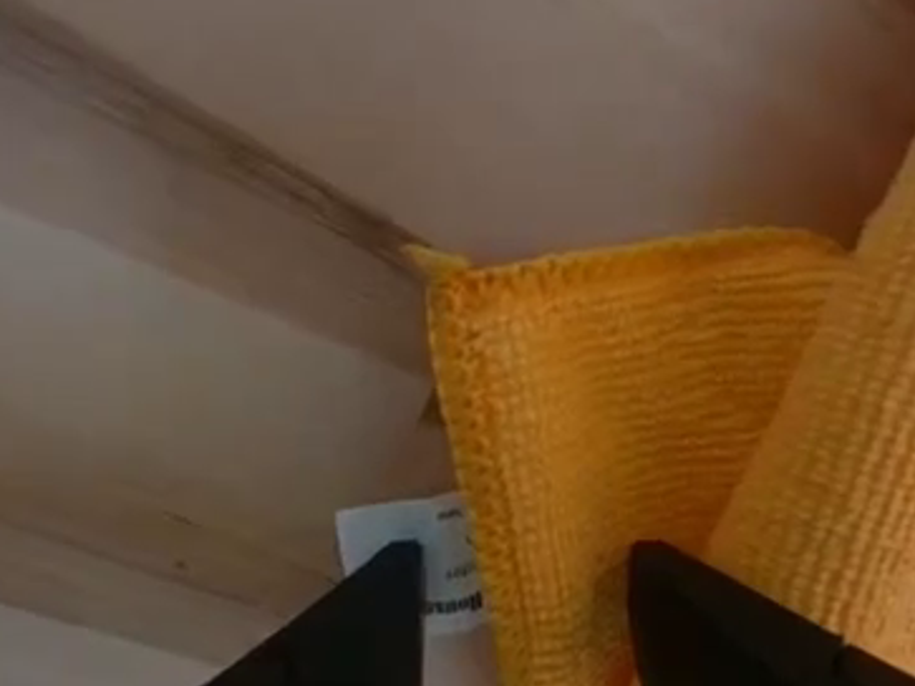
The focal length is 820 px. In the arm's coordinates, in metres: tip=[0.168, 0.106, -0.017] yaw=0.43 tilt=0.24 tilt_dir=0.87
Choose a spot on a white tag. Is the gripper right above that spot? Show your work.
White tag: at (449, 556)
Where the gripper would land: (537, 583)
Offset right in the image ≈ -0.013 m
Offset up in the image ≈ 0.006 m
Image right, in the arm's axes = (cos(yaw), sin(yaw)) = (cos(0.43), sin(0.43)) = (0.909, 0.417)
Image up, in the arm's axes = (-sin(yaw), cos(yaw)) = (-0.417, 0.909)
Move = offset right × image right + offset up × image up = -0.013 × (0.909, 0.417) + 0.006 × (-0.417, 0.909) = (-0.014, 0.000) m
Goal = tip + move = (0.168, 0.106) + (-0.014, 0.000) = (0.154, 0.106) m
Length of the move = √((-0.014)² + 0.000²) = 0.014 m
Lined up (within 0.02 m)? 0.014 < 0.02, so yes
